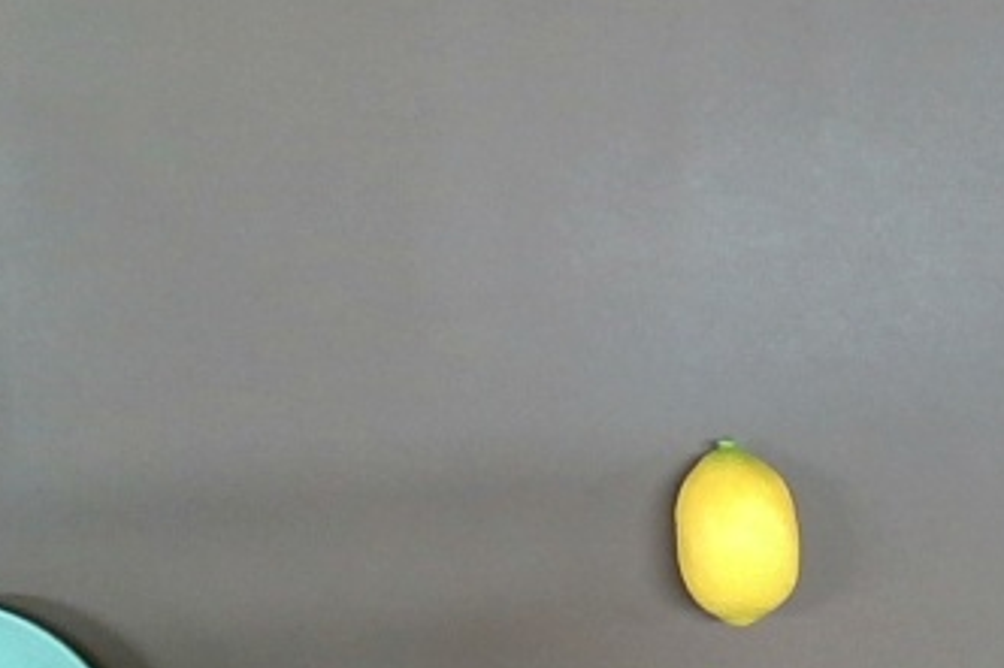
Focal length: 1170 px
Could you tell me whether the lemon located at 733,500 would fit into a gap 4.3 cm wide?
No.
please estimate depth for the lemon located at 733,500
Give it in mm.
Approx. 572 mm.
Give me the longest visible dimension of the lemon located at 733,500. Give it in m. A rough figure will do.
Approx. 0.09 m.
